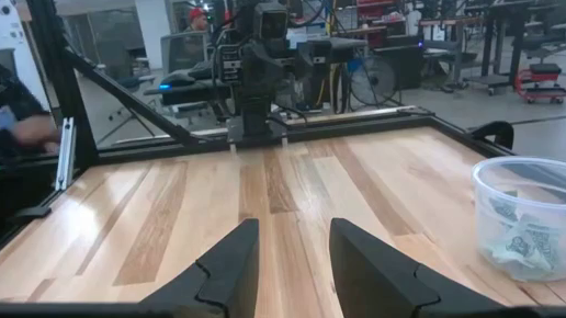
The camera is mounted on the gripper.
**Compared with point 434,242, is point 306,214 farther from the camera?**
yes

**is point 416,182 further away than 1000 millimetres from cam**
no

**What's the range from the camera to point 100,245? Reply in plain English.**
433 millimetres from the camera.

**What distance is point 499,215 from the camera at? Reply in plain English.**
About 314 millimetres.

